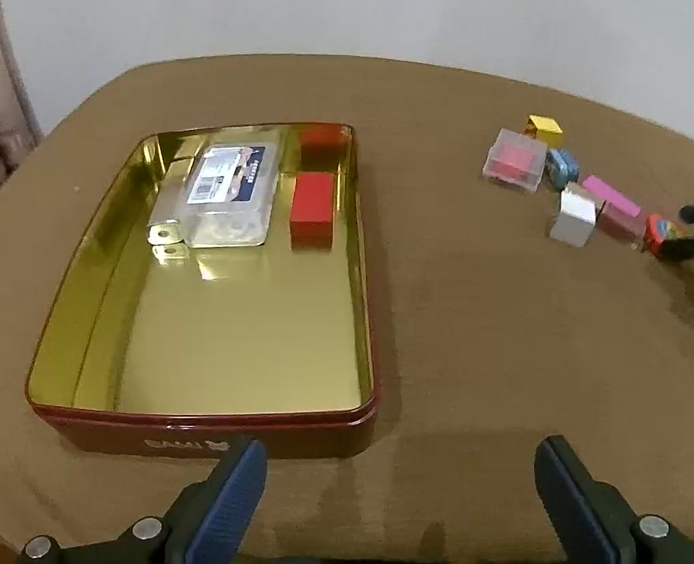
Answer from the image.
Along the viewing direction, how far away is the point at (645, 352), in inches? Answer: 10 inches
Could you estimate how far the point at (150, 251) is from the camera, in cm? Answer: 31 centimetres
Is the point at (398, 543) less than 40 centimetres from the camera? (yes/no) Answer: Yes
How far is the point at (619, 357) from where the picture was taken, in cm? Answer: 25 centimetres
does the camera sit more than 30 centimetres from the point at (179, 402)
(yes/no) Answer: No
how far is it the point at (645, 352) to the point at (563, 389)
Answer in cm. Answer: 9 centimetres
